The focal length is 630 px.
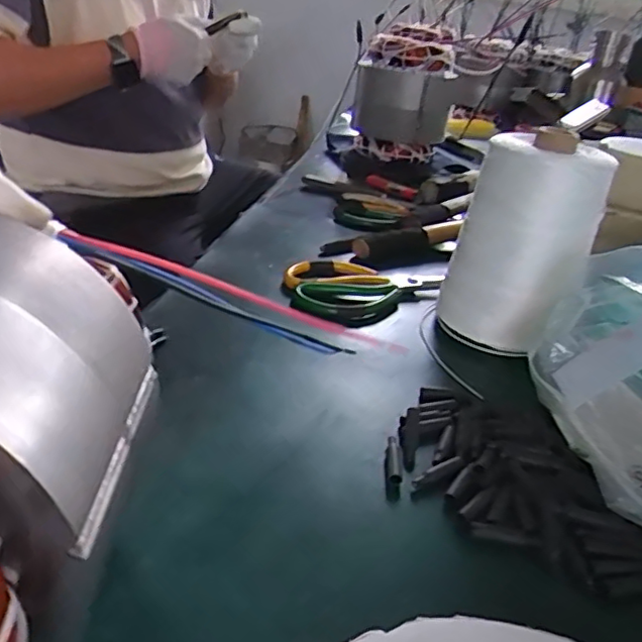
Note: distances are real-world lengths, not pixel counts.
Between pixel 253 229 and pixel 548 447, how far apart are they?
41.0 centimetres

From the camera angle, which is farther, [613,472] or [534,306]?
[534,306]

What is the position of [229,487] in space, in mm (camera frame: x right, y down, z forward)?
(-53, 97, 365)

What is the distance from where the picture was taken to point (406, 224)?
2.270 feet

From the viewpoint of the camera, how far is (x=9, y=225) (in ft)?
0.787

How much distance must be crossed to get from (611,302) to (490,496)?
6.75 inches

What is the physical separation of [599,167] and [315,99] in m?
2.068

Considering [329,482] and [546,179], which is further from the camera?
[546,179]

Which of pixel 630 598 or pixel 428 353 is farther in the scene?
pixel 428 353

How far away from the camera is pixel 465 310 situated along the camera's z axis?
1.684 ft

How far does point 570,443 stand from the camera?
40.1 cm

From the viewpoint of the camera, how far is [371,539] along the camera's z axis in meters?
0.334

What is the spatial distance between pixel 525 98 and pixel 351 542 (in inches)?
39.62

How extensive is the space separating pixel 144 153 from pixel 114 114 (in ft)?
0.235

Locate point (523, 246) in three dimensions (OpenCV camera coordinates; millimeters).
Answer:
(154, -56, 475)

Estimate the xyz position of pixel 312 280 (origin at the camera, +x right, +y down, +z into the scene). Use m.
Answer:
(-0.008, -0.038, 0.575)

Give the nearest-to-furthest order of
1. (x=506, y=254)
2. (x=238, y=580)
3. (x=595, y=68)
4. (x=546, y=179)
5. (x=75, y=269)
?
(x=75, y=269) < (x=238, y=580) < (x=546, y=179) < (x=506, y=254) < (x=595, y=68)

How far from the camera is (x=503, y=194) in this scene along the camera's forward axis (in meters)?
0.462

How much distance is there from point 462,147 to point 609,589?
90.8cm

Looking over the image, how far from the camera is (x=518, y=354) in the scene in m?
0.493

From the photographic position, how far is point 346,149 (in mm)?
1012

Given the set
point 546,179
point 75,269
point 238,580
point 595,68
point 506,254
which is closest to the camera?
point 75,269

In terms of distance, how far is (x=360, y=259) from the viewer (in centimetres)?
64.5
